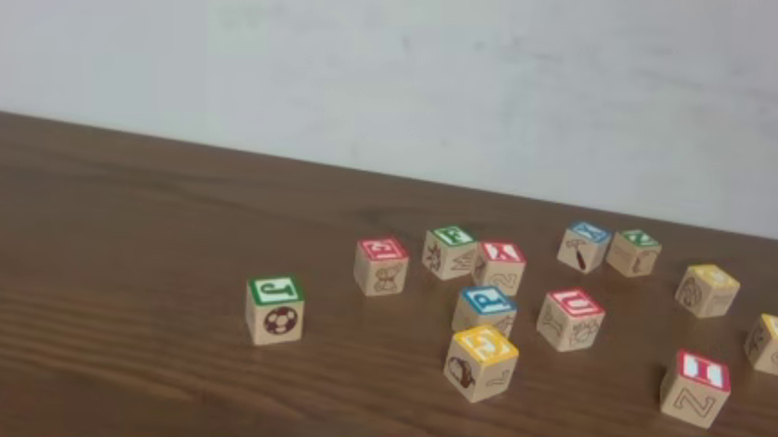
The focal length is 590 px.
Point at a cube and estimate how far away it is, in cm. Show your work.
Location: (481, 354)
Opposite edges: (453, 335), (507, 389)
Size in pixels = √((507 − 453)² + (389 − 335)²) = 76 px
Physical size ≈ 4.8 cm
Depth = focal length × physical size / size in pixels = 590 × 4.8 / 76 = 37.3 cm
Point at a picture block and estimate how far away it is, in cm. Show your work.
Location: (570, 321)
Opposite edges: (558, 348), (581, 291)
Size in pixels = √((581 − 558)² + (348 − 291)²) = 61 px
Physical size ≈ 4.4 cm
Depth = focal length × physical size / size in pixels = 590 × 4.4 / 61 = 42.6 cm
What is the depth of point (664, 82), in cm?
55.7
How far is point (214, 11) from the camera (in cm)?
55.7
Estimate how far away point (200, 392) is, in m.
0.33
